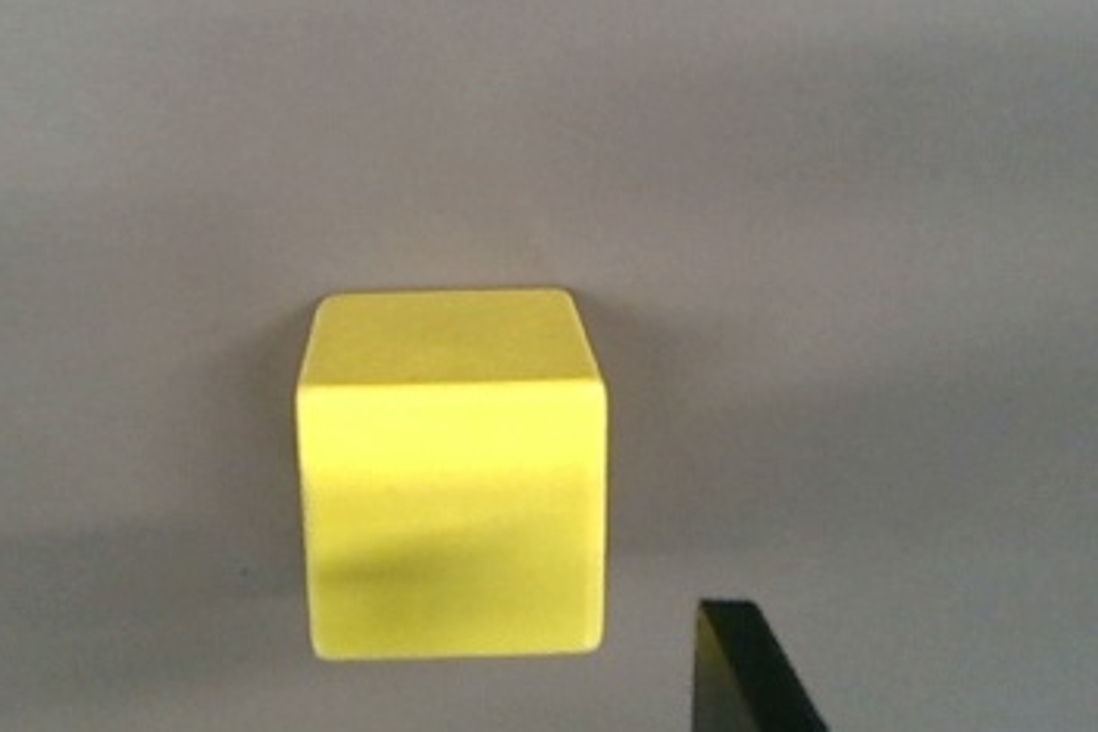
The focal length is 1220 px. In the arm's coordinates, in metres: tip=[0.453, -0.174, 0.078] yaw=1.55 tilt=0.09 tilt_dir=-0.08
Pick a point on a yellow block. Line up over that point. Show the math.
Yellow block: at (455, 420)
Where the gripper would land: (362, 519)
Error right in the picture ≈ 0.016 m
Error up in the picture ≈ 0.016 m
Picture right, in the arm's axes = (cos(yaw), sin(yaw)) = (cos(1.55), sin(1.55)) = (0.021, 1.000)
Picture up, in the arm's axes = (-sin(yaw), cos(yaw)) = (-1.000, 0.021)
Move = error right × picture right + error up × picture up = 0.016 × (0.021, 1.000) + 0.016 × (-1.000, 0.021) = (-0.016, 0.016) m
Goal = tip + move = (0.453, -0.174) + (-0.016, 0.016) = (0.437, -0.158) m
Distance to move = √((-0.016)² + 0.016²) = 0.023 m
Already lined up (within 0.02 m)? 0.023 ≥ 0.02, so no
